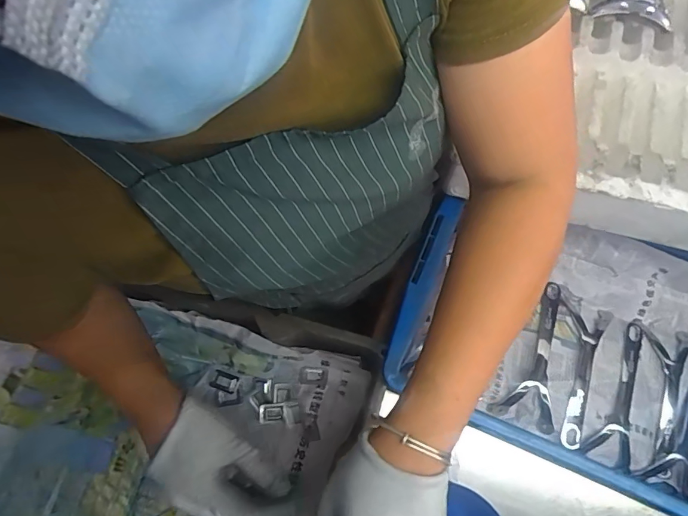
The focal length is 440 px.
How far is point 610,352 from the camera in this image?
631 mm

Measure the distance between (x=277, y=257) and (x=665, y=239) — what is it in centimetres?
44.6

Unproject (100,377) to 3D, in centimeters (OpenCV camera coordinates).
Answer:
(-19.0, 9.3, 35.4)

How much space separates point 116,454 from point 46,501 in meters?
0.101

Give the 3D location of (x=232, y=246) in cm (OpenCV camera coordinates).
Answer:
(-7.2, -0.7, 29.0)

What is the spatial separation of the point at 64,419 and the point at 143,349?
1.220 ft

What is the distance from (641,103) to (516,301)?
364mm

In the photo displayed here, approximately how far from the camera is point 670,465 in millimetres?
596

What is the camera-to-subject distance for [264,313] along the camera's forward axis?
566 millimetres

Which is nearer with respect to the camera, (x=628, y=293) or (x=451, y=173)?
(x=451, y=173)

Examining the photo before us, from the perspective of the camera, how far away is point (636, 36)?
0.486m

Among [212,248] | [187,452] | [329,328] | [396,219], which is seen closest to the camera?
[212,248]

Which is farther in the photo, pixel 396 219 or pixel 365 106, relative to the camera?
pixel 396 219

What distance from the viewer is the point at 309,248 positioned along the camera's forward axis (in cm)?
32.7

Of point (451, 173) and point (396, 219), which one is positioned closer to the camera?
point (396, 219)

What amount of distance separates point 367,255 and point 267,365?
1.077 feet

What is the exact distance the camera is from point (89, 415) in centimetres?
64.6

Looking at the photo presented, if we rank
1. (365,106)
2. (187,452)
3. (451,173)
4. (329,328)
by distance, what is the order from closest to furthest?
(365,106)
(187,452)
(451,173)
(329,328)

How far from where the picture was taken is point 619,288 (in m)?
0.668

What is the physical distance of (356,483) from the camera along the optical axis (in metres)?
0.294

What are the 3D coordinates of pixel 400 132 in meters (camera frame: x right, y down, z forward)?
(0.037, -0.082, 0.284)

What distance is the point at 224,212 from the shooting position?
271mm

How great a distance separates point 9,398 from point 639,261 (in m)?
0.936
